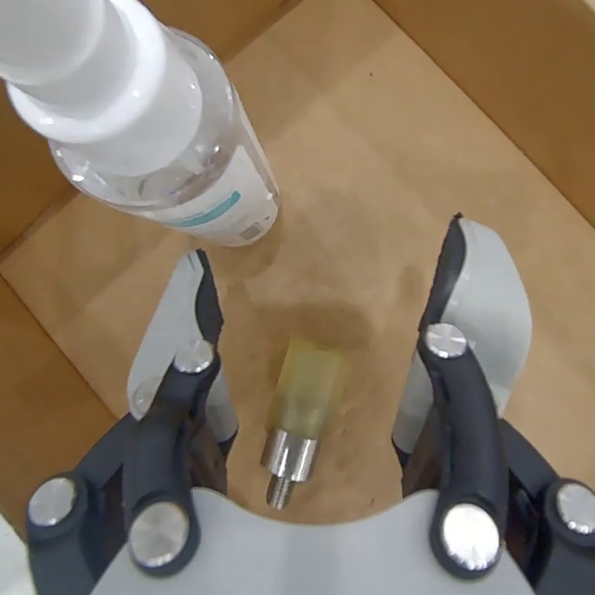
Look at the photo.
Edge to edge, how wide is the metal stem? Give it in centimeters. Digits only.
=> 2.1
From end to end, how long is the metal stem? Give it in centimeters. Digits only.
=> 6.3
So how far away from us is the metal stem in this picture? Give it in centimeters. Digits only.
=> 15.5
